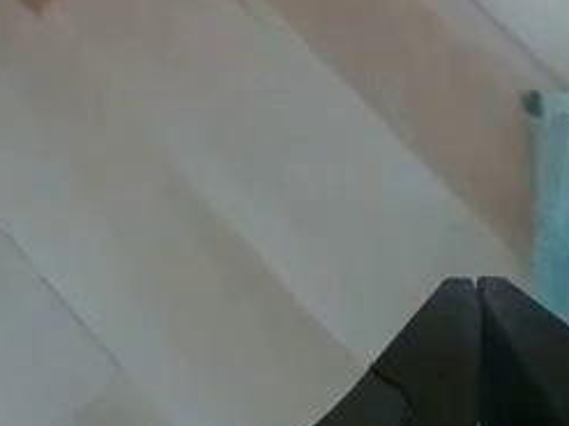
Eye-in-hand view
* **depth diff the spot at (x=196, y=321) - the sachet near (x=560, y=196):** 1 in
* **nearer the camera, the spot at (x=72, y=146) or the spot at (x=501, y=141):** The spot at (x=501, y=141)
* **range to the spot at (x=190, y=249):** 7 in
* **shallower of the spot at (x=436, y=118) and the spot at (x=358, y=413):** The spot at (x=358, y=413)
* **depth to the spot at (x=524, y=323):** 3 in
